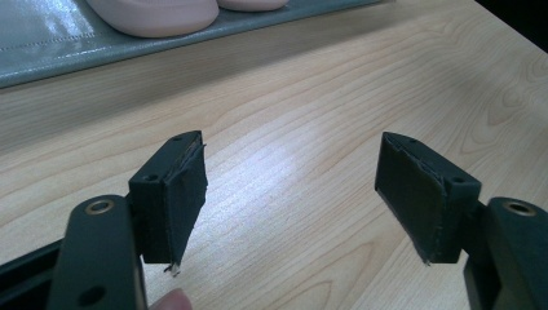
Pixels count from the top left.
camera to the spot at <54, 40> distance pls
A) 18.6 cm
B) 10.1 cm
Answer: A)
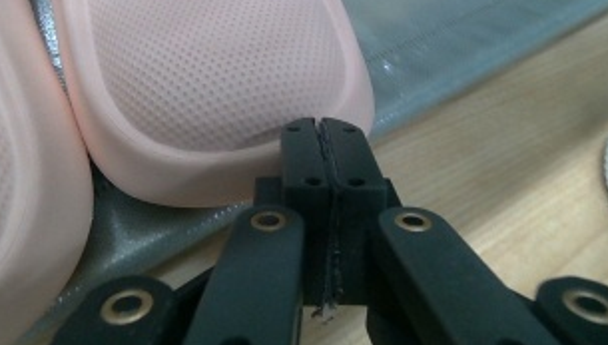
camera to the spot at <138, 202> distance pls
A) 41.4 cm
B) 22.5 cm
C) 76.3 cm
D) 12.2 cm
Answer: D)
